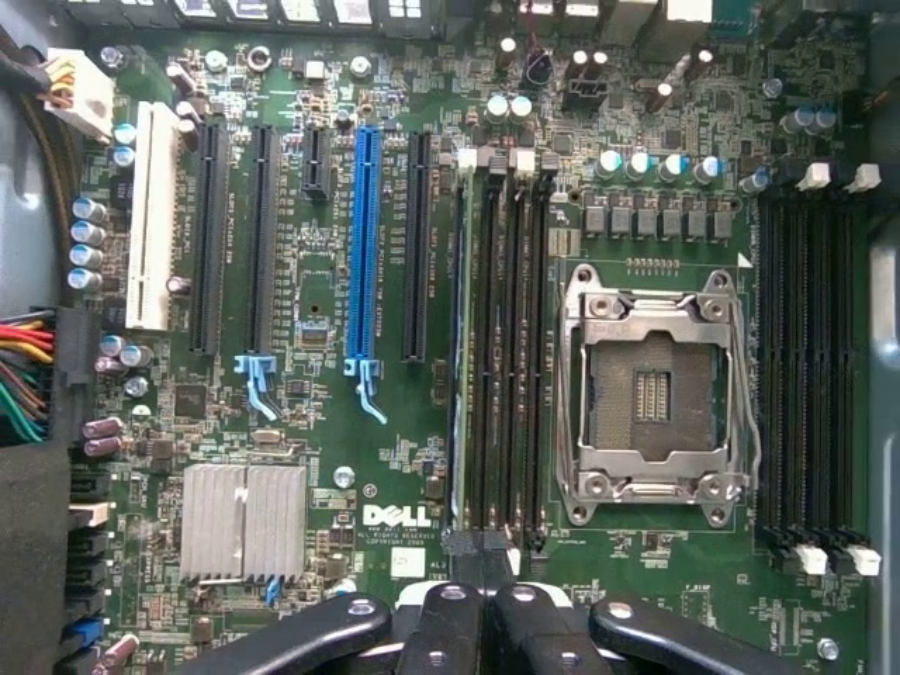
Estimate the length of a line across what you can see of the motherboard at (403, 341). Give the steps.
Physical span: about 31.0 cm
Edge pixels: (98, 346), (864, 335)
Span in pixels = sqrt((864 - 98)^2 + (346 - 335)^2) = 766 px
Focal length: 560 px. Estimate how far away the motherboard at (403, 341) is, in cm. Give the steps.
Distance from the camera = focal length * physical span / span in pixels = 560 * 31.0 / 766 = 22.7 cm
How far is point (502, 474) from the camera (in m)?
0.22
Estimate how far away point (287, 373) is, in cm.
22.2
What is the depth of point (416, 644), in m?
0.09
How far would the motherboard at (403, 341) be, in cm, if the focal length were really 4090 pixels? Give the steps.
Distance from the camera = focal length * physical span / span in pixels = 4090 * 31.0 / 766 = 165.5 cm
